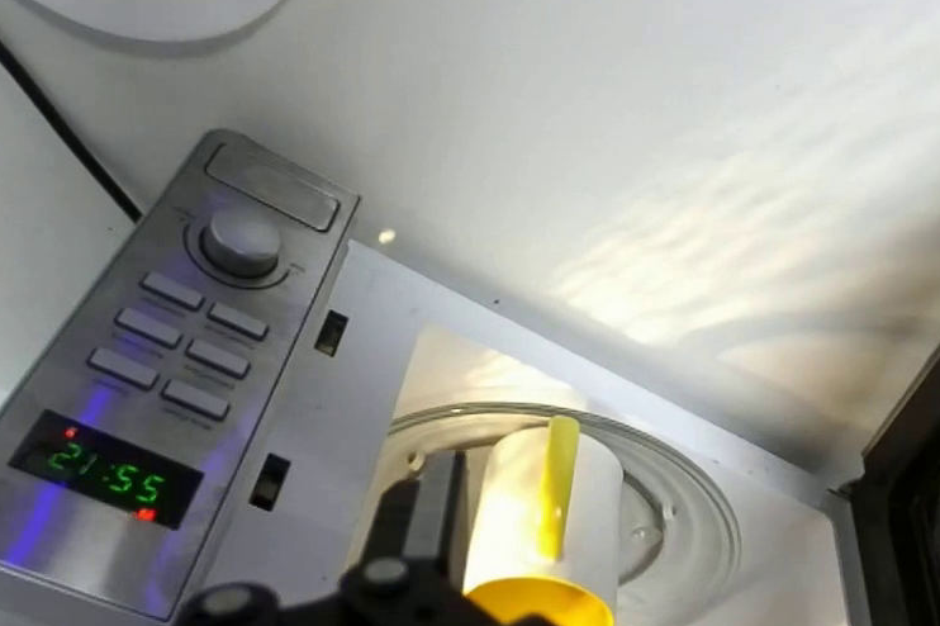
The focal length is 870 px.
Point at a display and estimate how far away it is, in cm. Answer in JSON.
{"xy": [107, 470], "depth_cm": 29.0}
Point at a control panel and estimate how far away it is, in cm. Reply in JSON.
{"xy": [136, 411], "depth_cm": 30.6}
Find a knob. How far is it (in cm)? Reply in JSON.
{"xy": [241, 242], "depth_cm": 36.3}
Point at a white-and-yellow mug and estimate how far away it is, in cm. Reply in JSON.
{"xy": [522, 537], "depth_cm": 43.5}
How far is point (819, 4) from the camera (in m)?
0.358
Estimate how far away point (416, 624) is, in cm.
10.5
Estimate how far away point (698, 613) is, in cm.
60.2
